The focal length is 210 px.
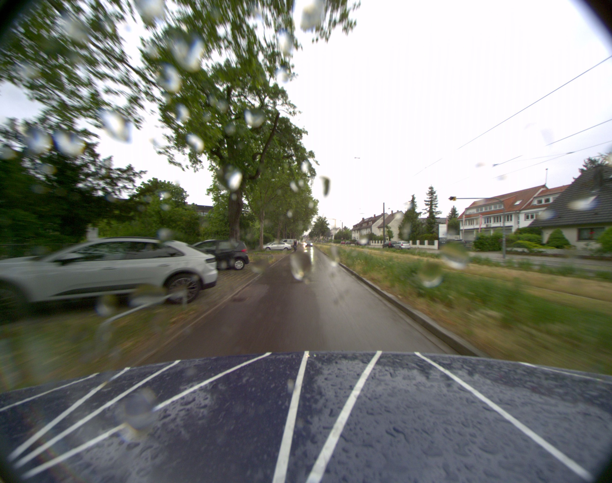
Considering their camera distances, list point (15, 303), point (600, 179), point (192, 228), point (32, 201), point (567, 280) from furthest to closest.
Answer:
point (600, 179) → point (192, 228) → point (567, 280) → point (32, 201) → point (15, 303)

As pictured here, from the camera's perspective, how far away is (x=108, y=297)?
4.49 m

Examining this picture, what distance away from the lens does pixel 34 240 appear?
8.03 metres

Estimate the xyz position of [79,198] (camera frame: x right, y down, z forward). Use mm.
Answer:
(-10317, -2039, 9732)

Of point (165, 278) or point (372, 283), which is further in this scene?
point (372, 283)

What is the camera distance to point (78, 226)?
9148 millimetres

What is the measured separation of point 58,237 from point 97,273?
744cm

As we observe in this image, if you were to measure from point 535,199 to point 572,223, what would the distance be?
32626 millimetres

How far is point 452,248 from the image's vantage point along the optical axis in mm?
30790

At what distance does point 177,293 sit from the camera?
5.23m

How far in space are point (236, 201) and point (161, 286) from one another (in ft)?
29.6

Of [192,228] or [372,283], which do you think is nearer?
[372,283]

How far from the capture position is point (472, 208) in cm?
5968

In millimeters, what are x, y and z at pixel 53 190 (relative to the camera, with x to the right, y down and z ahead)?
(-10190, -2146, 8637)

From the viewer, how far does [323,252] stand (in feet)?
88.7

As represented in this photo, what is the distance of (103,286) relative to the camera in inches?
175

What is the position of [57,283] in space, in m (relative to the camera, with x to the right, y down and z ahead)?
(-4.75, 0.75, 4.10)

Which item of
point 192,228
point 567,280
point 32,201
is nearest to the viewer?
point 32,201

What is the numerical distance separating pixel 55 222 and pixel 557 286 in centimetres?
1915

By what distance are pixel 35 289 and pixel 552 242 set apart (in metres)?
33.1

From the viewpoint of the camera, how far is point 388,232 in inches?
2246

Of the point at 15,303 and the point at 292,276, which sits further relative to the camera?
the point at 292,276

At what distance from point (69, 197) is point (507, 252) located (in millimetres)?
33101
